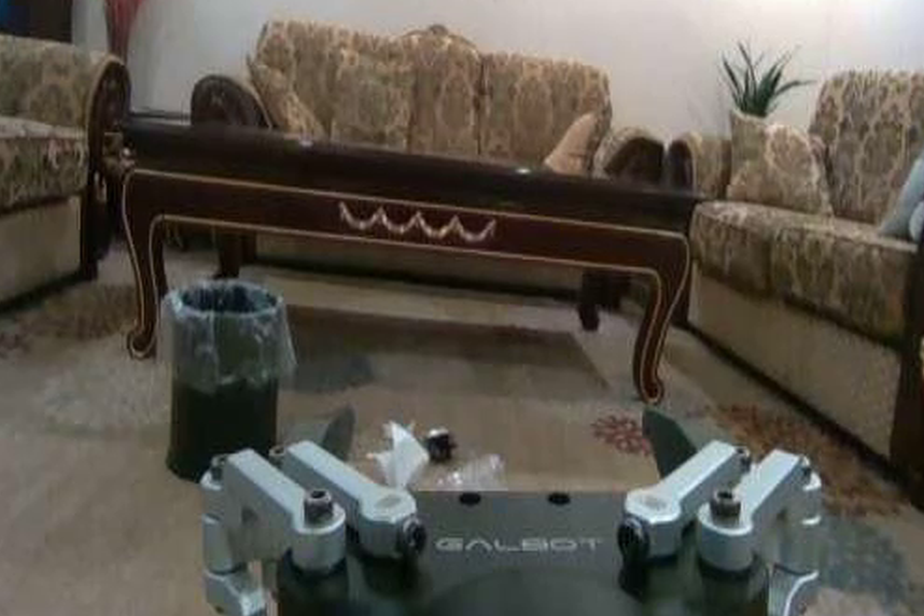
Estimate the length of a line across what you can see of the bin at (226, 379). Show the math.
Real size: about 22.3 cm
Edges: (171, 380), (289, 378)
Size in pixels = sqrt((289 - 171)^2 + (380 - 378)^2) = 118 px
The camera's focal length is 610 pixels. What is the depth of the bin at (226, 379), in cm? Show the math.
Depth = focal length * real size / size in pixels = 610 * 22.3 / 118 = 115.3 cm
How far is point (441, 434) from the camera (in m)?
1.352
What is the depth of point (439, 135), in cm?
334.2
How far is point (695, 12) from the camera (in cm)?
378.0
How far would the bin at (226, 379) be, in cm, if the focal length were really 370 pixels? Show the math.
Depth = focal length * real size / size in pixels = 370 * 22.3 / 118 = 69.9 cm
